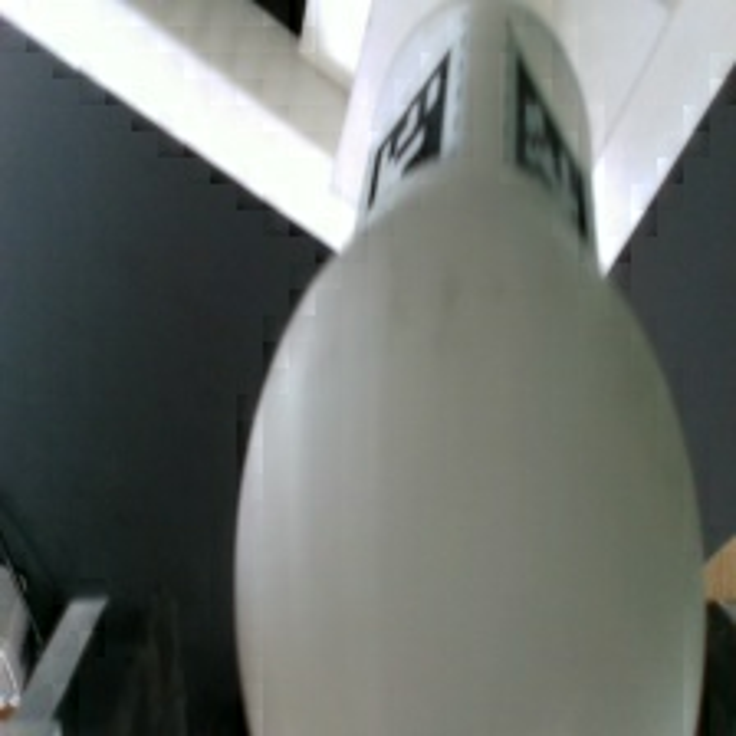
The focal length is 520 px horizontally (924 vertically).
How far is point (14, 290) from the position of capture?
0.834 ft

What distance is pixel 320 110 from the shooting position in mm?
173

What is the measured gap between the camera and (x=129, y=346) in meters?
0.263

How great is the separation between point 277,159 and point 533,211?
0.397ft

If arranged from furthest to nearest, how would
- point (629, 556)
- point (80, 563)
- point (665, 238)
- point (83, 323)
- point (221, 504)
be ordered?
point (80, 563), point (221, 504), point (83, 323), point (665, 238), point (629, 556)

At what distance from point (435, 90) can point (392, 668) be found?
58 mm

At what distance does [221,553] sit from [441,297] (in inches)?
12.10

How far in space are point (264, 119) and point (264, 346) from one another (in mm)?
99

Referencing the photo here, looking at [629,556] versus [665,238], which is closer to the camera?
[629,556]

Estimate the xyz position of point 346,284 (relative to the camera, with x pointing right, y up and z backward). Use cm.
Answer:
(-0.3, 0.5, -6.1)

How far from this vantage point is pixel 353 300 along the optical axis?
0.059m

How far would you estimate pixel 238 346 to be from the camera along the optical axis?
0.254 metres

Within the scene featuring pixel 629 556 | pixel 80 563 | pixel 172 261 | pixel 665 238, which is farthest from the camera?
pixel 80 563

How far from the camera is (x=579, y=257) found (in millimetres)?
60

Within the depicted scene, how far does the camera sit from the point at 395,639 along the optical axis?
0.174 ft

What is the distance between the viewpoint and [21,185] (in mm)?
227

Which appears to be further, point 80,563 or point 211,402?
point 80,563

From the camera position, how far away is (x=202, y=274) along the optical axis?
0.237 m

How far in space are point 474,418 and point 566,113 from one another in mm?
54

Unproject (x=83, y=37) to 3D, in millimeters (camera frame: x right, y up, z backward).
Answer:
(-88, 56, -159)

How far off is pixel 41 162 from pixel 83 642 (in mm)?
193

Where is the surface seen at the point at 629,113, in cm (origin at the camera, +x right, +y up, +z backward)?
(7.4, 4.0, -15.0)
